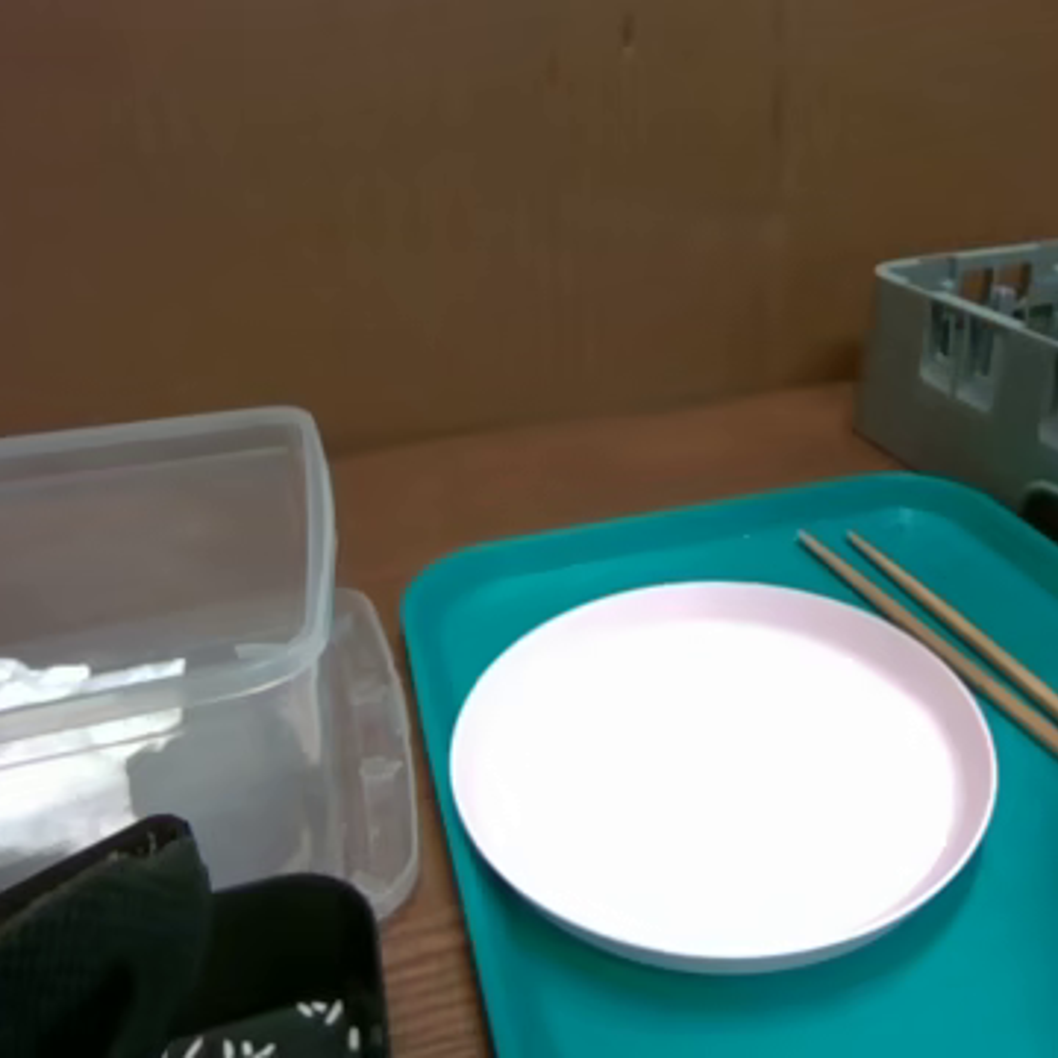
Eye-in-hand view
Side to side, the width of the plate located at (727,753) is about 18.1 centimeters.
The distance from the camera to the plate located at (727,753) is 35.0 centimeters.
